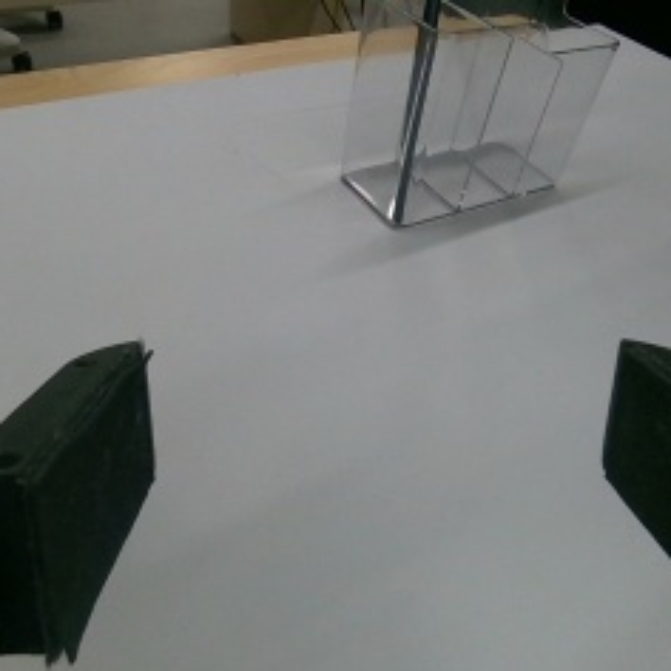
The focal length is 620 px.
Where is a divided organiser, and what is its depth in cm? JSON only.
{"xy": [476, 81], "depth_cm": 28.0}
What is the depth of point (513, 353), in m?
0.271
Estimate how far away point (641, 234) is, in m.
0.348
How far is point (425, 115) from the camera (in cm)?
28.0
